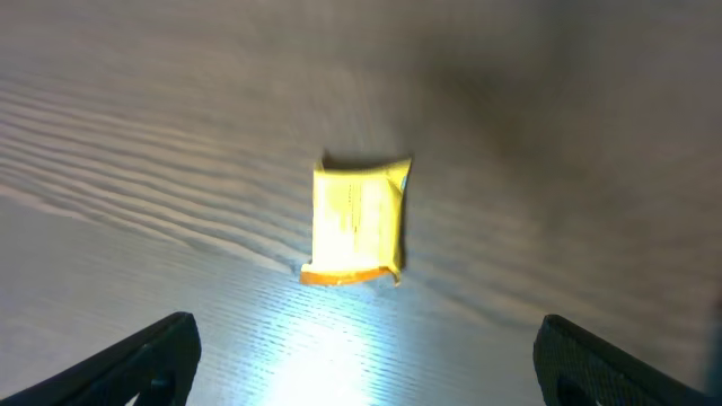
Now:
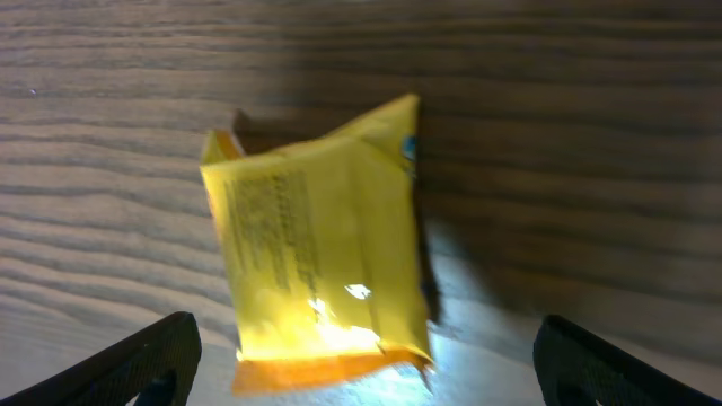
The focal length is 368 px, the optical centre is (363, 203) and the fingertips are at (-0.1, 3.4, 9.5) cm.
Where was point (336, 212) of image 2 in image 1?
[373, 203]
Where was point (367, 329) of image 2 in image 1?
[375, 257]
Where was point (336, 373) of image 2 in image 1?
[353, 279]
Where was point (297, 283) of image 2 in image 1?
[349, 231]
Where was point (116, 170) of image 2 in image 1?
[251, 168]
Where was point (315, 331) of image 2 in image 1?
[353, 255]
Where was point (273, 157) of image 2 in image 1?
[350, 175]
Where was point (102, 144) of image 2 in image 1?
[247, 154]
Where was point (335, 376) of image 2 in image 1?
[352, 280]
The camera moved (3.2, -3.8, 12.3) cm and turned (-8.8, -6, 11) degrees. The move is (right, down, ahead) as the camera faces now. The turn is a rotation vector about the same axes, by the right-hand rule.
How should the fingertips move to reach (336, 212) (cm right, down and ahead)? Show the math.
Match in image 1: (373, 203)
Lens distortion: small
With the camera's turn undone = (373, 203) rotated by (8.8, 6, -11) degrees = (406, 140)
Parallax in y = 140 − 212 = -72 px
Pixels from centre = 140 − 203 = -63 px
Depth = (focal length × move down − pixels from centre × move ahead) / parallax = (368 × (-3.8) − (-63) × 12.3) / (-72) = (-1398.4 − (-774.9)) / (-72) = -623.5 / (-72) = 8.7 cm
Right of the camera = (x − centre x) × depth / focal length = (336 − 363) × 8.7 / 368 = -0.6 cm
Down from the camera = (y − centre y) × depth / focal length = (212 − 203) × 8.7 / 368 = 0.2 cm
From the fingertips = (right, down, depth) − fingertips = (-0.6, 0.2, 8.7) − (-0.1, 3.4, 9.5) = (-0.5, -3.2, -0.8) cm
Would the fingertips close on that exact spot? no
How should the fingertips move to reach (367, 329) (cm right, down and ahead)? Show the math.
Match in image 1: (375, 257)
Lens distortion: small
With the camera's turn undone = (375, 257) rotated by (8.8, 6, -11) degrees = (418, 194)
Parallax in y = 194 − 329 = -135 px
Pixels from centre = 194 − 203 = -9 px
Depth = (focal length × move down − pixels from centre × move ahead) / parallax = (368 × (-3.8) − (-9) × 12.3) / (-135) = (-1398.4 − (-110.7)) / (-135) = -1287.7 / (-135) = 9.5 cm
Right of the camera = (x − centre x) × depth / focal length = (367 − 363) × 9.5 / 368 = 0.1 cm
Down from the camera = (y − centre y) × depth / focal length = (329 − 203) × 9.5 / 368 = 3.3 cm
From the fingertips = (right, down, depth) − fingertips = (0.1, 3.3, 9.5) − (-0.1, 3.4, 9.5) = (0.2, -0.1, 0.0) cm
Would the fingertips close on that exact spot? yes
